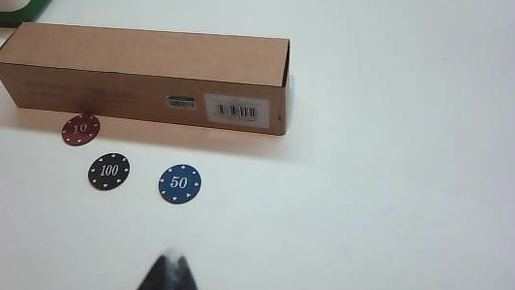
width across the blue chip seen at (178, 184): 3.9 cm
the red chip seen at (81, 130) range from camera: 45.0 cm
estimated width of the black chip seen at (108, 172): 3.9 cm
depth to the black chip seen at (108, 172): 41.2 cm
